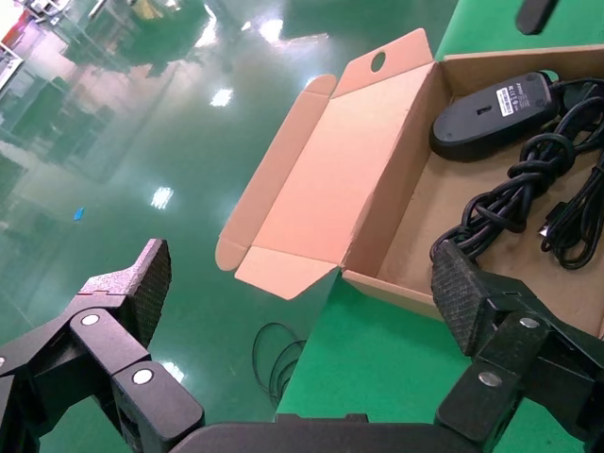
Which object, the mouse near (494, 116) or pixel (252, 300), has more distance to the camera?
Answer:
pixel (252, 300)
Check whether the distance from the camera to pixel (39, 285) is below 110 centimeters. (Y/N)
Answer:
N
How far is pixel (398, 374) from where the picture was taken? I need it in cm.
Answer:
34.6 centimeters
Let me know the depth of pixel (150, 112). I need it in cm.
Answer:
259.1 centimeters
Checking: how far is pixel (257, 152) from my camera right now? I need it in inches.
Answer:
74.9 inches
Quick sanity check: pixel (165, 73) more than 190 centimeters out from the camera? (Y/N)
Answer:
Y
